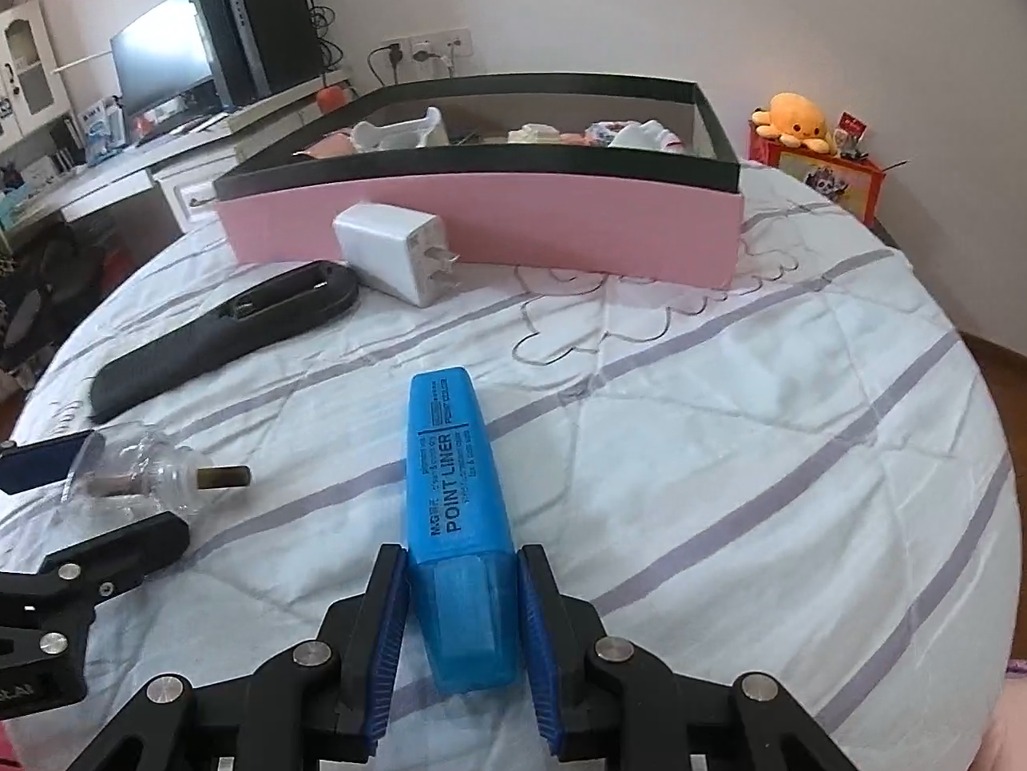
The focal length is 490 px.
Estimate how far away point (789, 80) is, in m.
0.755
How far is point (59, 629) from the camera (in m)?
0.086
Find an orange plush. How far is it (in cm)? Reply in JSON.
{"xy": [800, 119], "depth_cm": 70.1}
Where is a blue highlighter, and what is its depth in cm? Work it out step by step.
Location: (455, 498)
Opposite edges: (405, 538), (509, 523)
Size in the image = √((509 − 405)² + (538 − 523)²) = 105 px
Physical size ≈ 2.5 cm
Distance = focal length × physical size / size in the image = 490 × 2.5 / 105 = 11.7 cm
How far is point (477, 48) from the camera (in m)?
0.984
